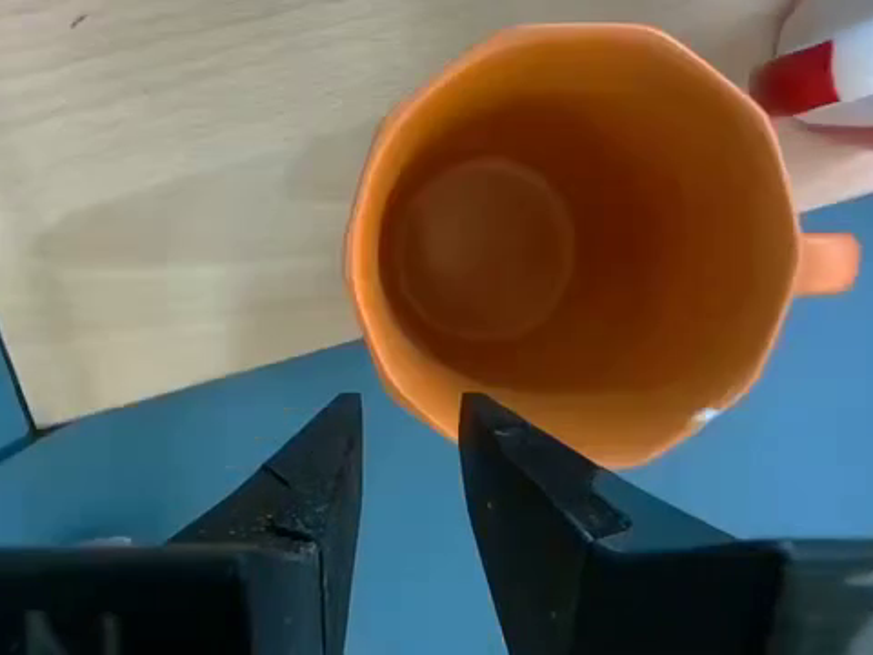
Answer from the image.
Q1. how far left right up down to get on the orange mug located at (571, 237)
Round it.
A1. right: 6 cm / up: 1 cm

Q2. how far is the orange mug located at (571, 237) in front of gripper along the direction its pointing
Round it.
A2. 11 cm

